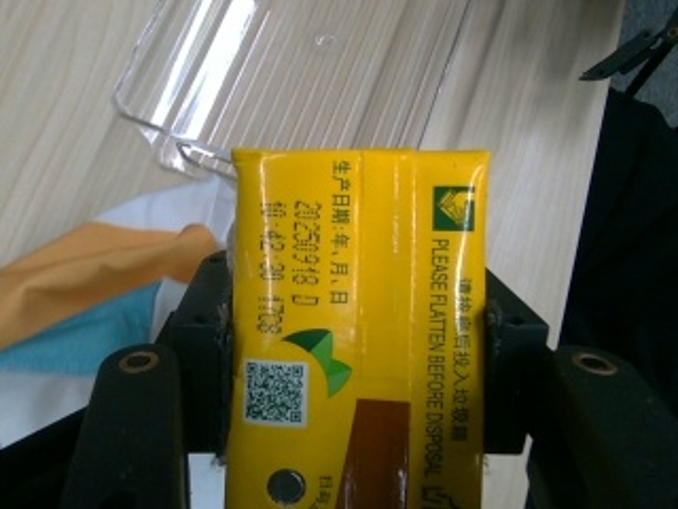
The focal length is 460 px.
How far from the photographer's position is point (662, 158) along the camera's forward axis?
0.415m

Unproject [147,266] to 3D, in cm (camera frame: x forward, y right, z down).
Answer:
(19.3, -8.3, 0.5)

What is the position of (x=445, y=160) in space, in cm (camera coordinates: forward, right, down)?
(8.0, 1.8, -1.6)

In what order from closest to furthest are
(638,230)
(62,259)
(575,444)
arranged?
1. (575,444)
2. (62,259)
3. (638,230)

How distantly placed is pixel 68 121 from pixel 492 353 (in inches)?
12.50

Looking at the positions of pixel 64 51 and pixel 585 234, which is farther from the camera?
pixel 585 234

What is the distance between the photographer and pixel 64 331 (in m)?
0.148

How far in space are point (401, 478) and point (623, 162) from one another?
1.373 feet

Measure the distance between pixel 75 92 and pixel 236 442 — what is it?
1.017 ft

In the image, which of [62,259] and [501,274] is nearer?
[62,259]

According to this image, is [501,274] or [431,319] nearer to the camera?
[431,319]

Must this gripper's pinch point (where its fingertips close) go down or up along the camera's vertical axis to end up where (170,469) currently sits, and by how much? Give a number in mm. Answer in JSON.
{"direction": "down", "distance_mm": 16}

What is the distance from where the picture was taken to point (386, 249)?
79 mm

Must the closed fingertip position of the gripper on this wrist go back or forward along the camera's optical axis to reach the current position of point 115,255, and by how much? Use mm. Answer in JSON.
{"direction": "forward", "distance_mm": 78}

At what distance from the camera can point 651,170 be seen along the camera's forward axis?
1.347 ft

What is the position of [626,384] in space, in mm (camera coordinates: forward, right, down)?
(69, 41, 19)

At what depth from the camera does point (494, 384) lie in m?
0.080

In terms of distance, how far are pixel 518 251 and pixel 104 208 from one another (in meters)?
0.275

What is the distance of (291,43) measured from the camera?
325mm

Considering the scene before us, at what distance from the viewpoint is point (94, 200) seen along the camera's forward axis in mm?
288

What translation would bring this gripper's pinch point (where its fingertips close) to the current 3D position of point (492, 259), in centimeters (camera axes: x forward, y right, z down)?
(20.0, 10.2, -0.4)

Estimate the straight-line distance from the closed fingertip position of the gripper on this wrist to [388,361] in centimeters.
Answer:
3.8

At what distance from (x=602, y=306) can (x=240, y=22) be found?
362 mm

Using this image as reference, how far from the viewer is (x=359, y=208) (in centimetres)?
7.9

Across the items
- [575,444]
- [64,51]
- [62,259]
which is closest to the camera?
[575,444]

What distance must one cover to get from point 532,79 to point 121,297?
1.039ft

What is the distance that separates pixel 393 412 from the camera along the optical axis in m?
0.078
